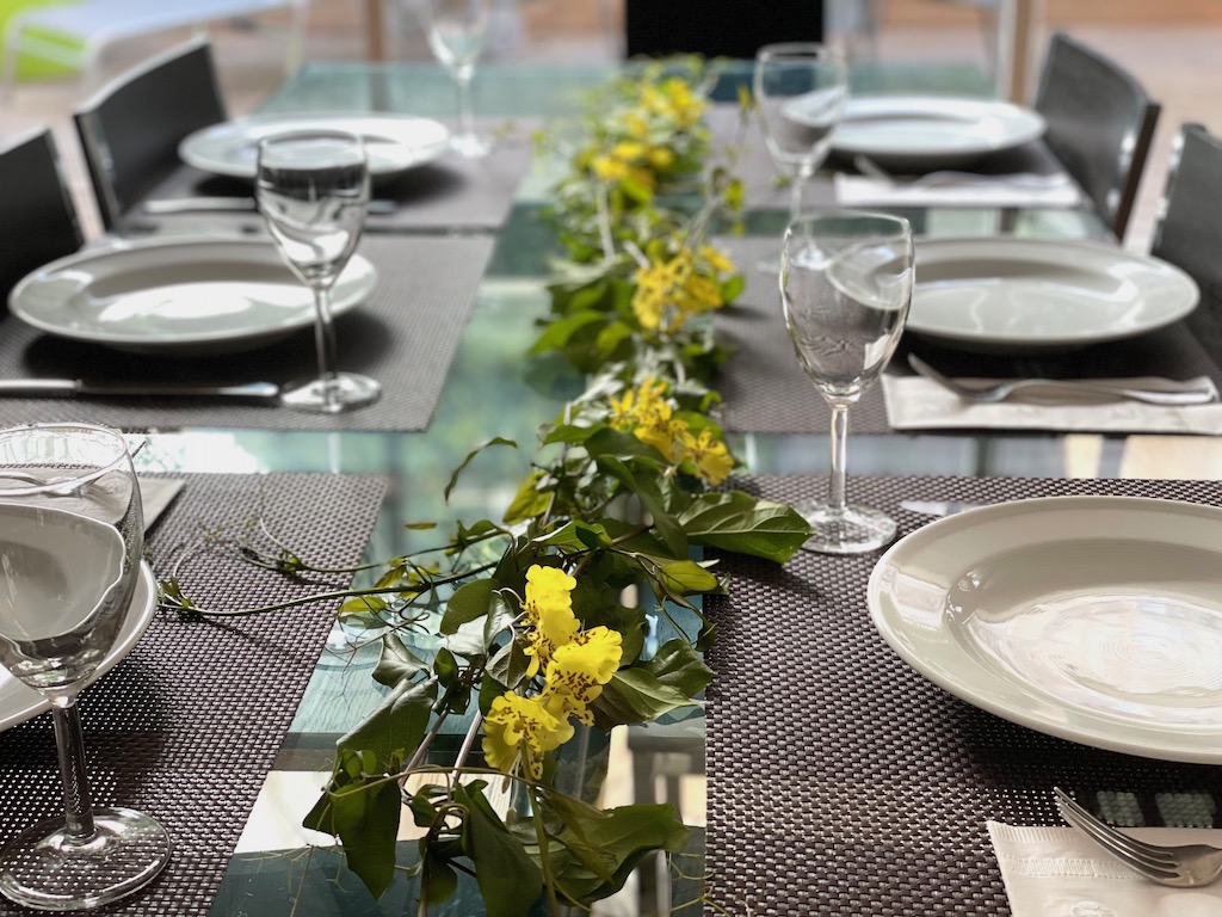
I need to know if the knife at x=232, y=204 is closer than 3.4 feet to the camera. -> no
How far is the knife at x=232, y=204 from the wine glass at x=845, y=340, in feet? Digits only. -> 2.5
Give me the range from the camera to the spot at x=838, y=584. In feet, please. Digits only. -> 4.0
